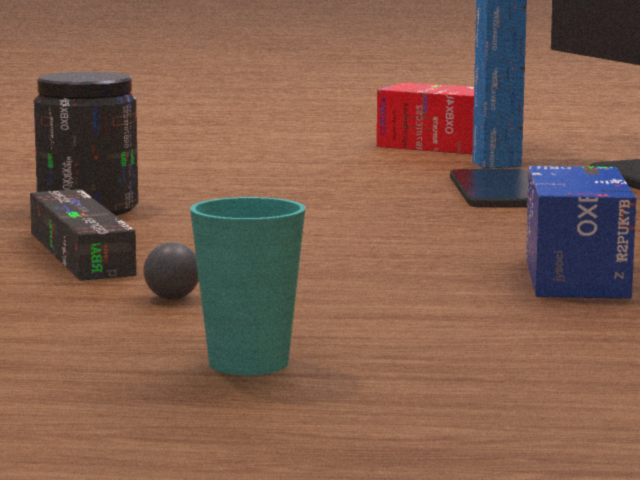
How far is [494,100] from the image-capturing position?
1.67m

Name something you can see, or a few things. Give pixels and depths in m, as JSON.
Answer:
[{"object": "box", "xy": [83, 234], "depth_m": 1.189}]

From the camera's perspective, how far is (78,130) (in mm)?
1399

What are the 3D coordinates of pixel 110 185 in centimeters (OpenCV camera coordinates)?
(-18.1, -4.7, 141.7)

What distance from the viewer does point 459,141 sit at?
1.77m

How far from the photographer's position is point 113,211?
4.673ft

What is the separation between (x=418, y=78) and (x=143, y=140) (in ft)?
2.36

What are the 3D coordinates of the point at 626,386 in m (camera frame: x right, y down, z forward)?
(0.177, 0.085, 0.946)

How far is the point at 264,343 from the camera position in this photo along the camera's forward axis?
961 mm

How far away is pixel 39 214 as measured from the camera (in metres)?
1.32

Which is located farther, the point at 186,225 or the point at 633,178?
the point at 633,178

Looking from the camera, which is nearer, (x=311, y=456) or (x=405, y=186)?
(x=311, y=456)

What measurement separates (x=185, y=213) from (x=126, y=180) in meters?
0.06

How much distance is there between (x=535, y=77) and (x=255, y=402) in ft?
5.42

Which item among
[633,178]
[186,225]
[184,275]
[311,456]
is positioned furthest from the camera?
[633,178]

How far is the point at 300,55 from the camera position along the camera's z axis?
280.4 centimetres

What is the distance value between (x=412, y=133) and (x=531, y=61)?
3.202 feet

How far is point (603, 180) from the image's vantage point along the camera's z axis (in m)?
1.20
